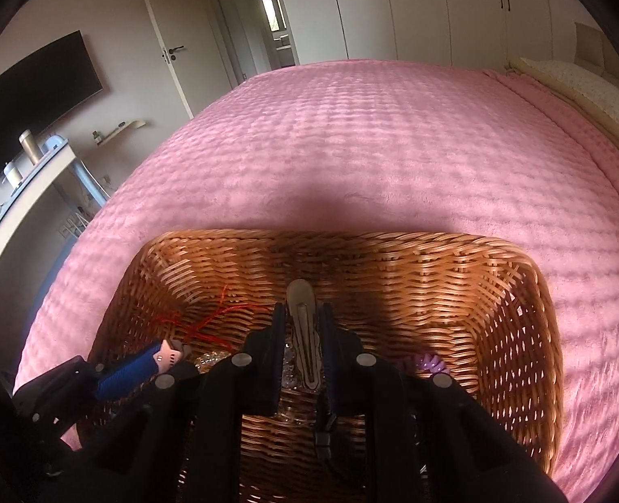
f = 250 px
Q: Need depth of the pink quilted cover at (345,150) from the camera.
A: 32.3 centimeters.
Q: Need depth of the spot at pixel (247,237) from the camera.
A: 16.4 centimeters.
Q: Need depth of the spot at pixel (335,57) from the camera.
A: 139.2 centimeters.
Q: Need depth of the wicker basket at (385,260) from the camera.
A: 14.6 centimeters.
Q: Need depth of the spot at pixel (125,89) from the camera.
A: 112.0 centimeters.
